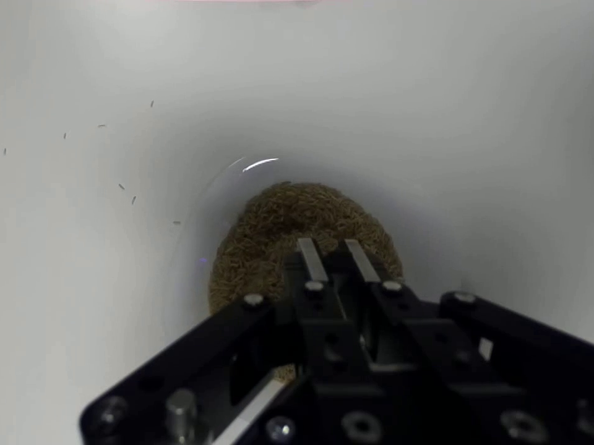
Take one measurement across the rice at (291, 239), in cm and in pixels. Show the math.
Real size ≈ 13.6 cm
Edges: (216, 253), (380, 223)
Size in the image = √((380 − 216)² + (253 − 223)²) = 167 px
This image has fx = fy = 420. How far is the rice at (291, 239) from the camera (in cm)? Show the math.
Distance from the camera = focal length × real size / size in the image = 420 × 13.6 / 167 = 34.2 cm
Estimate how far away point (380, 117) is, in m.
0.392
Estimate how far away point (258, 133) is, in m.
0.402
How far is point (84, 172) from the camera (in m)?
0.413
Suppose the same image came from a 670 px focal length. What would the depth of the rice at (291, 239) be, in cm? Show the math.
Distance from the camera = focal length × real size / size in the image = 670 × 13.6 / 167 = 54.6 cm
